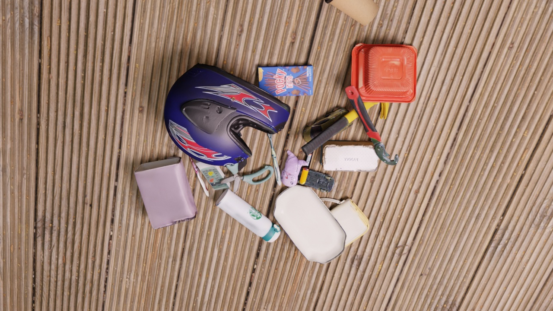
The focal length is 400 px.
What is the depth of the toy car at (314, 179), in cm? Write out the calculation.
Edge pixels: (299, 173), (333, 185)
True span across the view ≈ 11.4 cm
Span in pixels = √((333 - 299)² + (185 - 173)²) = 36 px
Depth = focal length × true span / span in pixels = 400 × 11.4 / 36 = 126.7 cm
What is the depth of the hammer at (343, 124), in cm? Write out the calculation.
Edge pixels: (303, 152), (370, 102)
True span across the view ≈ 23.9 cm
Span in pixels = √((370 - 303)² + (152 - 102)²) = 84 px
Depth = focal length × true span / span in pixels = 400 × 23.9 / 84 = 113.8 cm
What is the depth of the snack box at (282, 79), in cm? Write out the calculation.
Edge pixels: (258, 81), (313, 80)
True span across the view ≈ 15.6 cm
Span in pixels = √((313 - 258)² + (81 - 80)²) = 55 px
Depth = focal length × true span / span in pixels = 400 × 15.6 / 55 = 113.5 cm
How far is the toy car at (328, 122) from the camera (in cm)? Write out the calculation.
Edge pixels: (303, 139), (348, 112)
True span across the view ≈ 15.7 cm
Span in pixels = √((348 - 303)² + (139 - 112)²) = 52 px
Depth = focal length × true span / span in pixels = 400 × 15.7 / 52 = 120.8 cm
